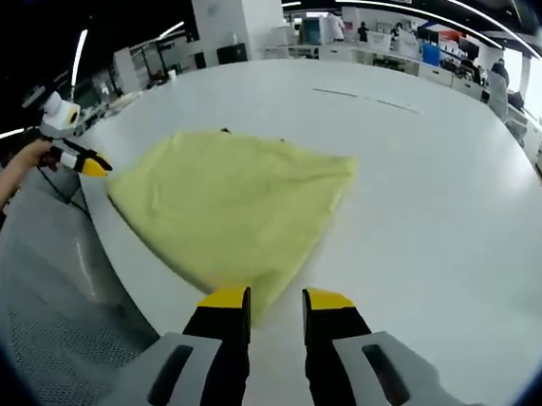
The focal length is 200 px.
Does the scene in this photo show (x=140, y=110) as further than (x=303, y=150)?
Yes

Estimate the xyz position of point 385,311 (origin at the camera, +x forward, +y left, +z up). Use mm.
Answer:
(119, -87, -84)

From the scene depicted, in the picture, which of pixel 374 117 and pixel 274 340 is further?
pixel 374 117

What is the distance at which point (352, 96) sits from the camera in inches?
16.43

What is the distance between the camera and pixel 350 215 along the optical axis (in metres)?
0.188

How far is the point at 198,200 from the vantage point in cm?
23.3

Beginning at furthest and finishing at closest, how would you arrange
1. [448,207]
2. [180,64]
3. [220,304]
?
[180,64], [448,207], [220,304]

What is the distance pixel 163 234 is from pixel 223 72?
1.023 metres

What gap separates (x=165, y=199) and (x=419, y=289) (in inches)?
11.84

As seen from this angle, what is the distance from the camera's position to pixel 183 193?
0.246 meters

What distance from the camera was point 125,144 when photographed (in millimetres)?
446

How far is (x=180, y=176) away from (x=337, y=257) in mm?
237

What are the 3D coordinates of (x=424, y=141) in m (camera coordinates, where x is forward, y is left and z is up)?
(0.259, -0.262, 0.105)

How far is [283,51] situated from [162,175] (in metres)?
3.306

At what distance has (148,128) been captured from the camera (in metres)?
0.484

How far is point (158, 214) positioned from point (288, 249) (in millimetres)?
168

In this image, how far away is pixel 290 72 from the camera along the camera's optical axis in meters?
0.654

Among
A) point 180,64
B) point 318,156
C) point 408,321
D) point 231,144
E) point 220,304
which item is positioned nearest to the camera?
point 220,304

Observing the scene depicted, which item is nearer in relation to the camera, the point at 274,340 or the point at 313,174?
the point at 274,340

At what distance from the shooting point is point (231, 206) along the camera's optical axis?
21.8 centimetres

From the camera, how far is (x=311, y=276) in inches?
5.97

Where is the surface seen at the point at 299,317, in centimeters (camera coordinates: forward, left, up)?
(13.0, -2.0, -8.4)

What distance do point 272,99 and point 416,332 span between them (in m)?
0.509
